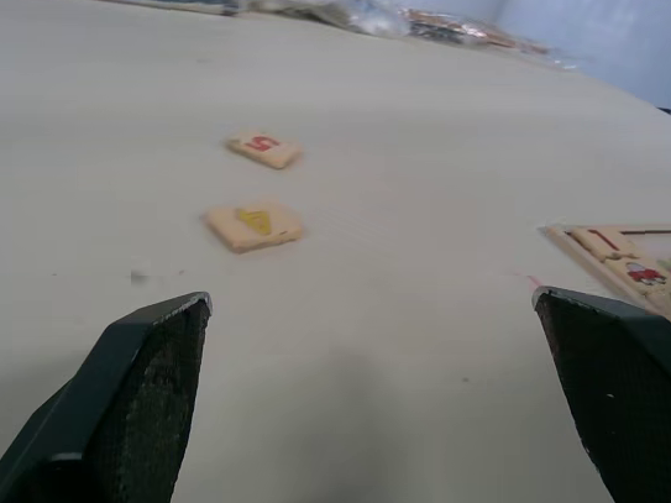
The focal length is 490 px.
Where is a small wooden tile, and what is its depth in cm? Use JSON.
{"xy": [263, 147], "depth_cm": 28.3}
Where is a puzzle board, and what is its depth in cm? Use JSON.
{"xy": [665, 268], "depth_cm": 28.7}
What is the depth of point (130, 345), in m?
0.069
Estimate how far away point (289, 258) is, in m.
0.208
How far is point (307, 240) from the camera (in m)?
0.223
